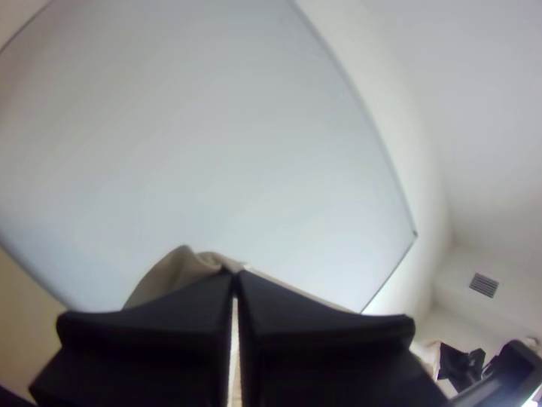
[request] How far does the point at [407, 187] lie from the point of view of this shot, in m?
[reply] 1.240 meters
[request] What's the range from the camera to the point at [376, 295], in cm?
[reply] 128.3 centimeters
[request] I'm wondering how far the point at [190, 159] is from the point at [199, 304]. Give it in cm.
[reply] 72.0 centimeters
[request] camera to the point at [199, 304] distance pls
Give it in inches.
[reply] 2.3 inches
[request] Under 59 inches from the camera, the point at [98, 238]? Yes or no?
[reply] Yes
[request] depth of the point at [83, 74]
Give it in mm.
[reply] 534 millimeters
